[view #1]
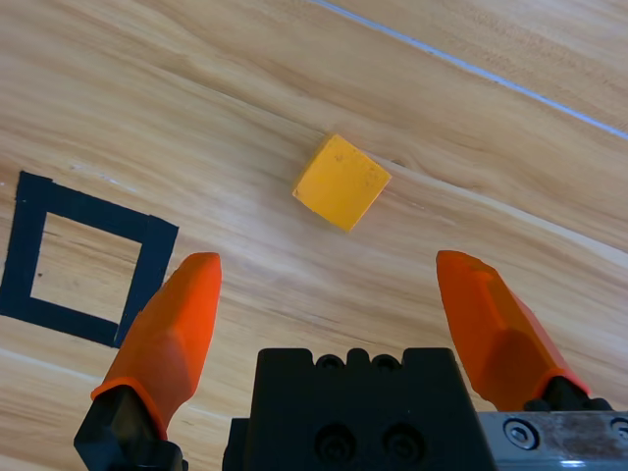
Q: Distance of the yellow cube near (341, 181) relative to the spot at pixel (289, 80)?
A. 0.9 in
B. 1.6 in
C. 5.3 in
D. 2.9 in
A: D
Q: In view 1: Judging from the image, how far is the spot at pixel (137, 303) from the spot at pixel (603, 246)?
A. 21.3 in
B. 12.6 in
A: B
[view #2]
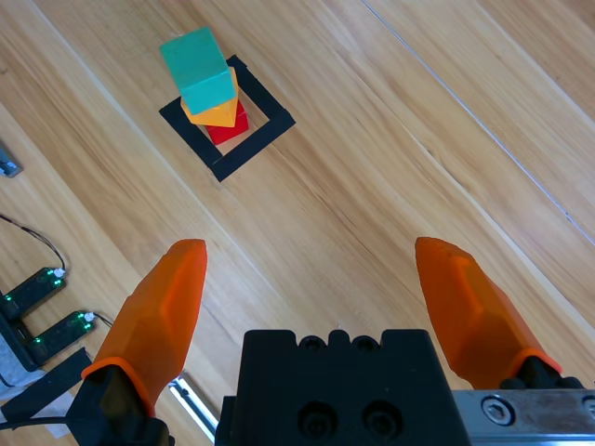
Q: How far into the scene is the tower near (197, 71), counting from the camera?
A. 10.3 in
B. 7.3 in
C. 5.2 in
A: A
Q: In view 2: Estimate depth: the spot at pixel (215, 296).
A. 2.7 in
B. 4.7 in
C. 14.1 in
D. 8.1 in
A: C
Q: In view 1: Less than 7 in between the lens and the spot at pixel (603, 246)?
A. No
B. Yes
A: A
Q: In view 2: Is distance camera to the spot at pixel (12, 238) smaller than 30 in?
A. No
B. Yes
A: B
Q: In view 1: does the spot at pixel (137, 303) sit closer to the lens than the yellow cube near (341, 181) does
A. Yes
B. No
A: B
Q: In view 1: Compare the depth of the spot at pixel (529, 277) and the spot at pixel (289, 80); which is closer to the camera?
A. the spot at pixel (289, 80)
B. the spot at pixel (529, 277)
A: A
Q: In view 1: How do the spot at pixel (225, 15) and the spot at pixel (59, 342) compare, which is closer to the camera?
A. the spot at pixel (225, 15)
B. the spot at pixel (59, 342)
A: A
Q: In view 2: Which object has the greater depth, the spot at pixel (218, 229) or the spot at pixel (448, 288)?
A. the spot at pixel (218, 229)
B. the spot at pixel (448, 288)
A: A
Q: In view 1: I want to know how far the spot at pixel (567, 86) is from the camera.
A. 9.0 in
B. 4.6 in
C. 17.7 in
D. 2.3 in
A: A
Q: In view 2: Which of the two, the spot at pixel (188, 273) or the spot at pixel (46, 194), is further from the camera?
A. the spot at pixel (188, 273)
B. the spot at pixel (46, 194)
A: B
